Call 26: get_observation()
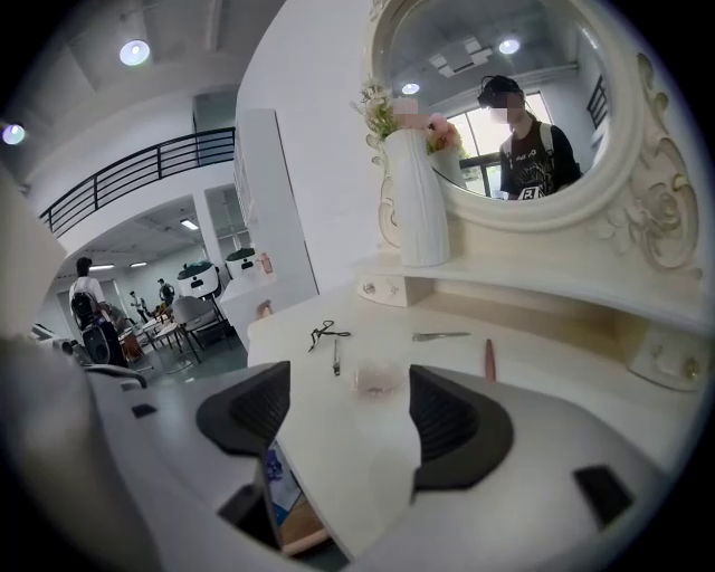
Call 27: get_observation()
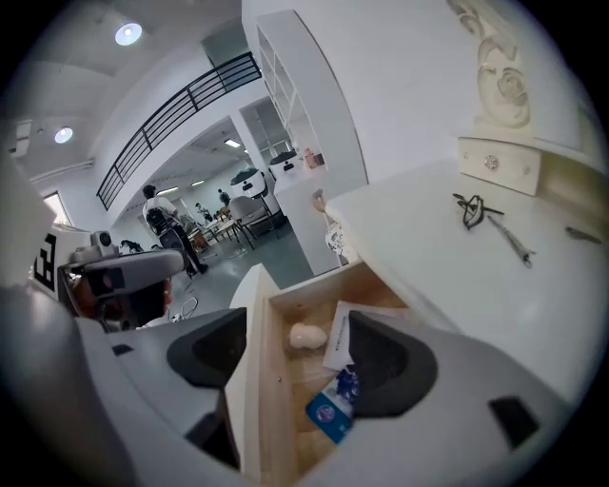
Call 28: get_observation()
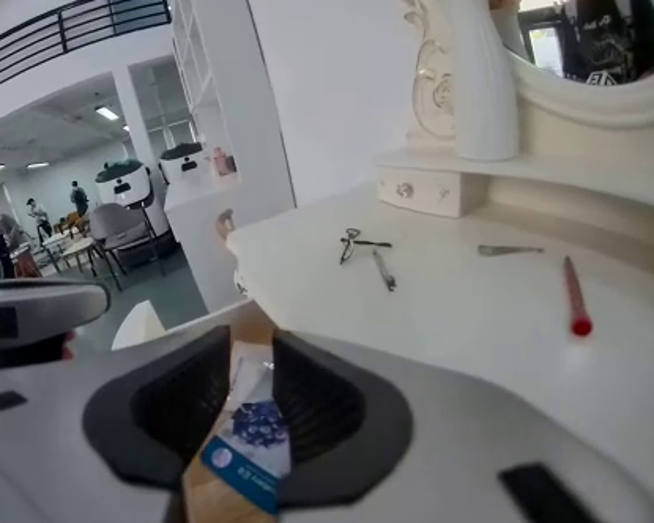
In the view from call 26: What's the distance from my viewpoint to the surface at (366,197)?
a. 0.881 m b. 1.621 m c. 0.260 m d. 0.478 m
d
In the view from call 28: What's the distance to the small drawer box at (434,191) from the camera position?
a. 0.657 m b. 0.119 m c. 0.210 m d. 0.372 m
d
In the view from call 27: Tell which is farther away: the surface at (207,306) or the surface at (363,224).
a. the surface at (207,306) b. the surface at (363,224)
a
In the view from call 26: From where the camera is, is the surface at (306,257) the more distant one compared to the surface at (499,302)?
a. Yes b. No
a
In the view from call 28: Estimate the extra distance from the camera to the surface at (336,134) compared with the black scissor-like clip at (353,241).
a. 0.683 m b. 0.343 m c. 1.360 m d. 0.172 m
b
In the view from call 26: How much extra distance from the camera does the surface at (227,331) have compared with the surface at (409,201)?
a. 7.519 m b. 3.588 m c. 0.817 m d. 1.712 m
d
